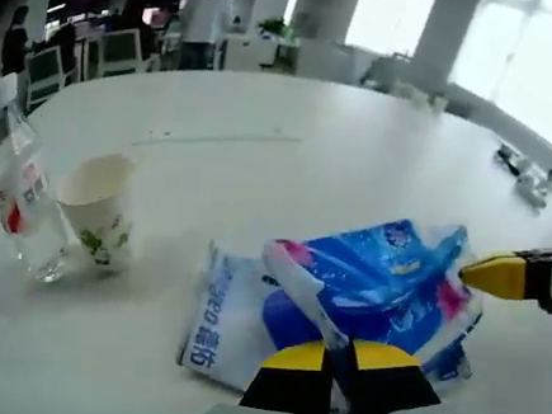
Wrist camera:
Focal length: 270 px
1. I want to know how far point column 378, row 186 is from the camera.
Roughly 0.386m
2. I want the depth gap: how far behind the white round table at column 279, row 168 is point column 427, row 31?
Roughly 1.878m
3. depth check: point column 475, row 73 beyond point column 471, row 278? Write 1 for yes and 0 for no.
1
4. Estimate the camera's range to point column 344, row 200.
Roughly 0.343m
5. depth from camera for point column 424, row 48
Roughly 2.360m
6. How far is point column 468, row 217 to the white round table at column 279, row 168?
Roughly 0.320m
